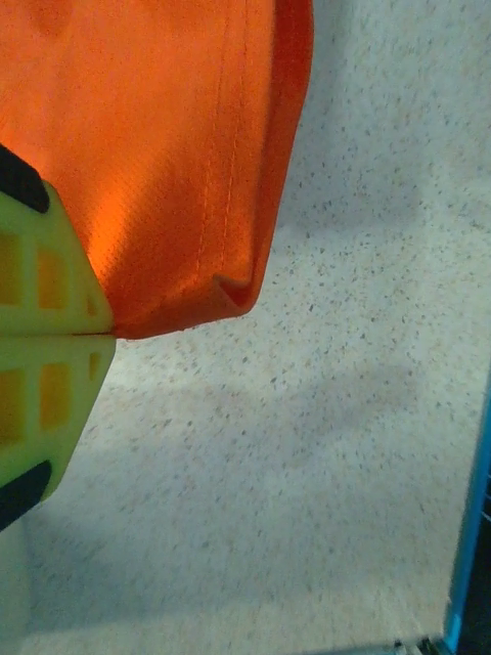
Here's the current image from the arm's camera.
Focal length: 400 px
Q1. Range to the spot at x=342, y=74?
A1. 259 millimetres

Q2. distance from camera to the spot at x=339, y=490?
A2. 315 millimetres

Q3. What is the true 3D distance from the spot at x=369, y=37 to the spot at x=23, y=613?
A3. 456 millimetres

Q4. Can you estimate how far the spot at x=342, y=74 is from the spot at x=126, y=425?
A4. 273 millimetres

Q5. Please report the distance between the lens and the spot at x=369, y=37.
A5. 258 millimetres

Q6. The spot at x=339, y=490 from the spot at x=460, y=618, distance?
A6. 200 millimetres

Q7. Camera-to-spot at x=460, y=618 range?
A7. 371 millimetres

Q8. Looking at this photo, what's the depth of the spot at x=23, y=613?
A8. 278 millimetres

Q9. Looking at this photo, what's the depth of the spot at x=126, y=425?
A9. 271 millimetres

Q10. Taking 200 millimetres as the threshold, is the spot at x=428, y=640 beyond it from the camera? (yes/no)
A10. Yes

